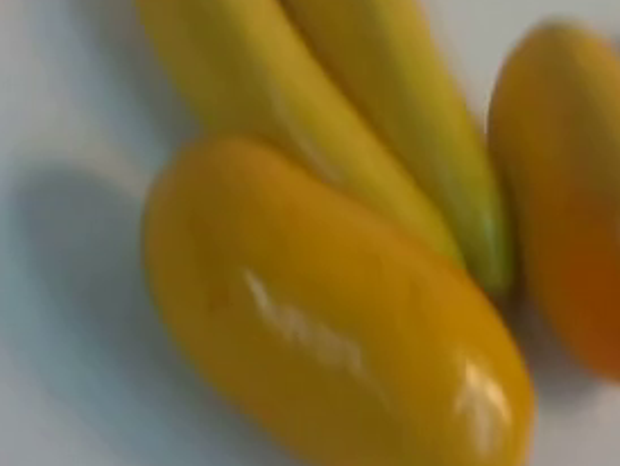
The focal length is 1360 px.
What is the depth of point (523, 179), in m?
0.399
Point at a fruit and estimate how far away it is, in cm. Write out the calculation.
Position in the image: (363, 351)
Edges: (145, 210), (523, 458)
Apparent size = sqrt((523 - 145)**2 + (458 - 210)**2) = 452 px
Real size ~ 11.0 cm
Depth = focal length * real size / apparent size = 1360 * 11.0 / 452 = 33.1 cm
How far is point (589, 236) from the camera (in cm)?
37.7
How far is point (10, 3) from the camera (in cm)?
39.1
